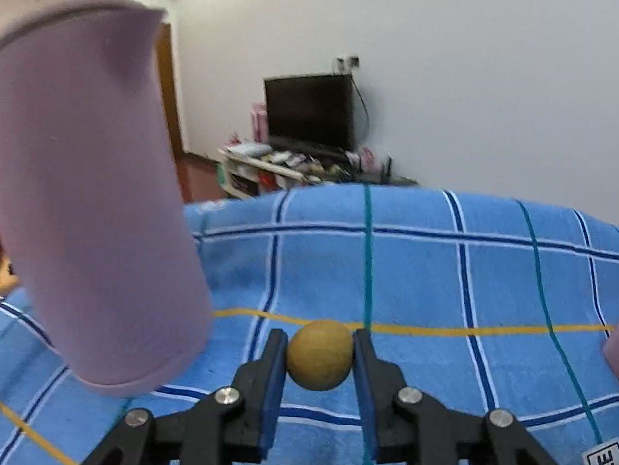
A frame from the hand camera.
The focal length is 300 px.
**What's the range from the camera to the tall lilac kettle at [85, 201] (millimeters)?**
Estimated at 110 millimeters.

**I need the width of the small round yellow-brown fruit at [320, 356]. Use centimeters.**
Looks like 2.4 centimeters.

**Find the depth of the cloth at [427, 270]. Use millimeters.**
Maybe 228 millimeters.

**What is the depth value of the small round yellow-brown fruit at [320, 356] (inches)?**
Depth: 4.0 inches.

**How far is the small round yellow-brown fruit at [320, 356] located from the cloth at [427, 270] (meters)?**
It comes to 0.153 meters.

